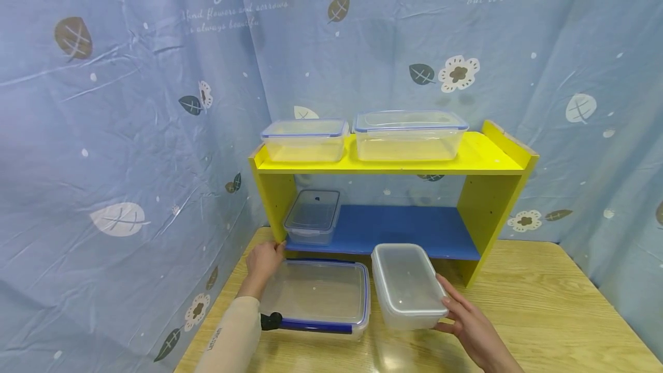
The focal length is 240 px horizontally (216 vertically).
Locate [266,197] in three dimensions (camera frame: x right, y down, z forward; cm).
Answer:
(-14.4, 2.6, 54.4)

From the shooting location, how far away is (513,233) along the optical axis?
76.7 centimetres

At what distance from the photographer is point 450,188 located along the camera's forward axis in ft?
2.317

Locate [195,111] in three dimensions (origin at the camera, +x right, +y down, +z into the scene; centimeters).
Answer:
(-28.3, -17.5, 50.5)

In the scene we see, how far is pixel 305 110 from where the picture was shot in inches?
23.98

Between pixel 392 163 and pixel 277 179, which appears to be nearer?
pixel 392 163

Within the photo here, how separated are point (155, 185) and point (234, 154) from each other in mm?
321

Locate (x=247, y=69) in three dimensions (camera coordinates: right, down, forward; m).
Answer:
(-0.200, -0.313, 0.583)

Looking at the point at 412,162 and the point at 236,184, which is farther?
the point at 236,184

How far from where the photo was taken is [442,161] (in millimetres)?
446

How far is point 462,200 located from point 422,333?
38.6 cm

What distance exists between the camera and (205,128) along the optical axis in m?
0.553

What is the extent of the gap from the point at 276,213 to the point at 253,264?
139 millimetres

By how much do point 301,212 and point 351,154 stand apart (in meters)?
0.235

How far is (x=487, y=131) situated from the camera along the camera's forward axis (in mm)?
547

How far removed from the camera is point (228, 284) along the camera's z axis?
71.0 centimetres

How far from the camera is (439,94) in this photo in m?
0.549

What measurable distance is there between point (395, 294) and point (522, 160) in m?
0.350

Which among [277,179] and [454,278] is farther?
[454,278]

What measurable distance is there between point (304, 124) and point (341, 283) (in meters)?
0.456

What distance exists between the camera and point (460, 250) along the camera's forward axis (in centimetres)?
58.7

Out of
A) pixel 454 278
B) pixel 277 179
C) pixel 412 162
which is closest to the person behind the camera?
pixel 412 162

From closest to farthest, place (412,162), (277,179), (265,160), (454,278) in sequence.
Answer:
(412,162)
(265,160)
(277,179)
(454,278)
